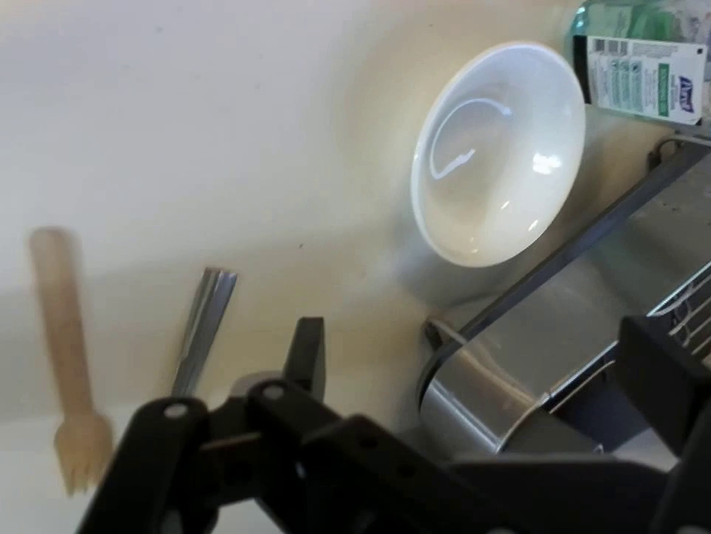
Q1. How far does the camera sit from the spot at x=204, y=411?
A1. It's roughly 4 inches from the lens.

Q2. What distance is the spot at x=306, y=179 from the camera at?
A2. It's roughly 12 inches from the lens.

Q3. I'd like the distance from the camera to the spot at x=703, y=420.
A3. It's 4 inches away.

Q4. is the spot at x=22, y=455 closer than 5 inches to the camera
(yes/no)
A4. No.

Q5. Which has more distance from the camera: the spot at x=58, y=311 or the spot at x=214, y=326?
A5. the spot at x=214, y=326

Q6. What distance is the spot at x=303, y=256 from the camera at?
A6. Roughly 13 inches.

